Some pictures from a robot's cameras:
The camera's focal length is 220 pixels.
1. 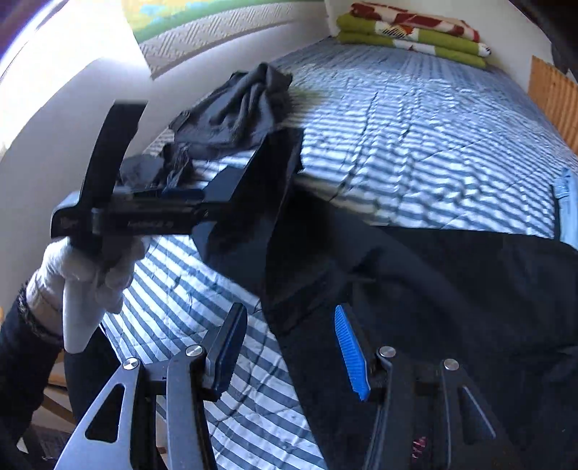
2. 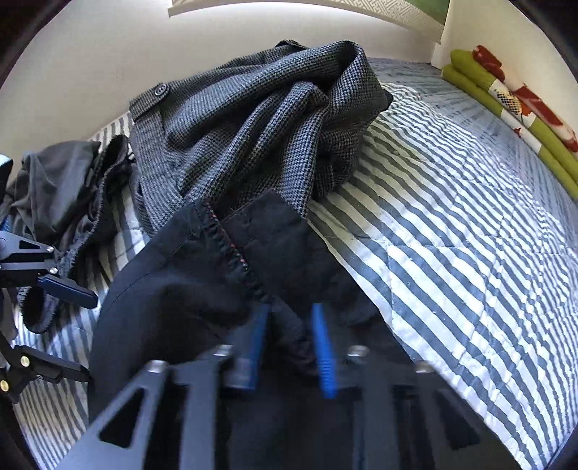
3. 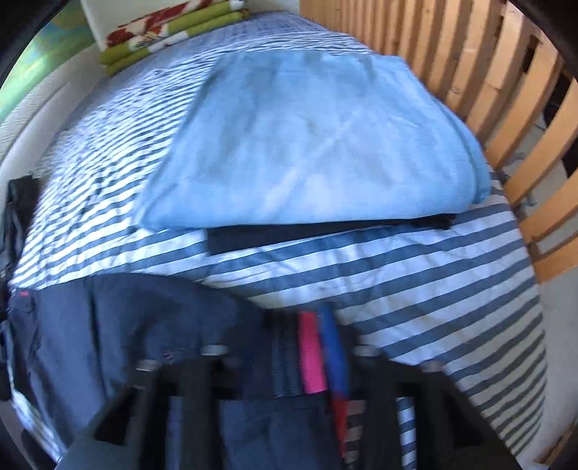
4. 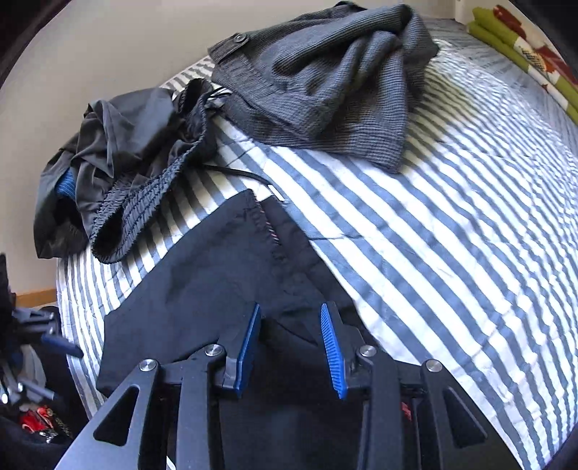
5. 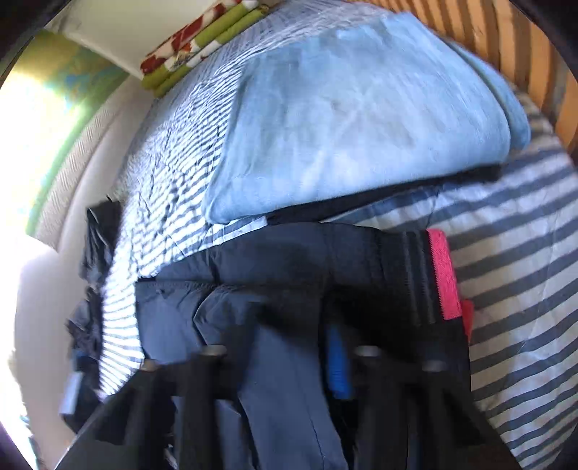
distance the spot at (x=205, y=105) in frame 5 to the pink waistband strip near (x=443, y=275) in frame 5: 554 millimetres
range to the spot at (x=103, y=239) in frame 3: 186 millimetres
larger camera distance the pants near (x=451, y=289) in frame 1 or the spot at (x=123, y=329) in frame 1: the spot at (x=123, y=329) in frame 1
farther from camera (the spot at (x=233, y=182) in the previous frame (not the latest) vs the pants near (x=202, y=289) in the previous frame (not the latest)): the spot at (x=233, y=182) in the previous frame (not the latest)
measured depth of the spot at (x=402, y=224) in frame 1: 216 millimetres
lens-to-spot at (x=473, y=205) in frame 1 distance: 200 millimetres
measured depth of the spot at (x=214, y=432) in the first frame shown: 156 millimetres
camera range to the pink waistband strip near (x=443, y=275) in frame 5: 106 millimetres
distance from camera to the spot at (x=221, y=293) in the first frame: 231 millimetres
